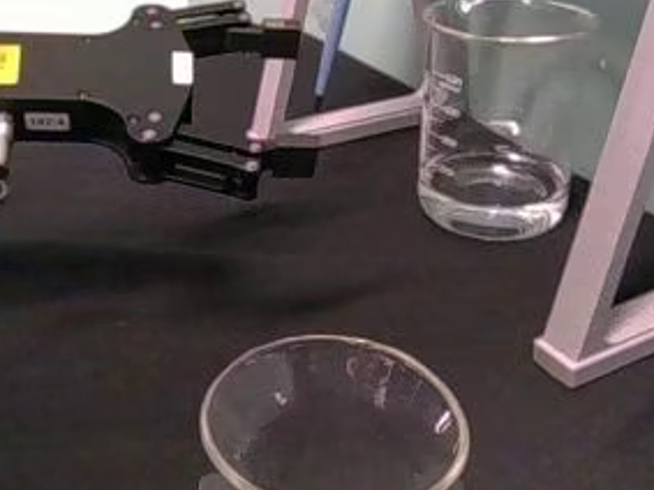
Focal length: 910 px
distance from camera to the point at 592,324:
390 mm.
more distant of the point at 195,368 / the point at 144,197:
The point at 144,197.
distance camera to the point at 632,345:
407 mm.
